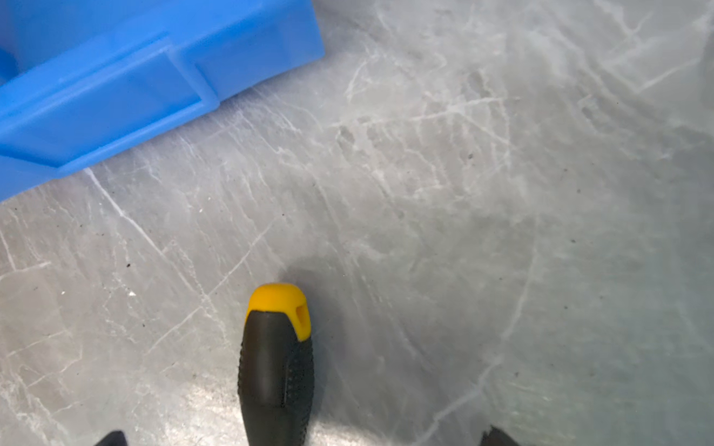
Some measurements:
can see the screwdriver:
true
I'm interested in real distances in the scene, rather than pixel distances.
distance pixel x=76, y=169 to pixel x=698, y=78:
227 millimetres
pixel x=248, y=343 / pixel x=166, y=118 distance:
84 millimetres
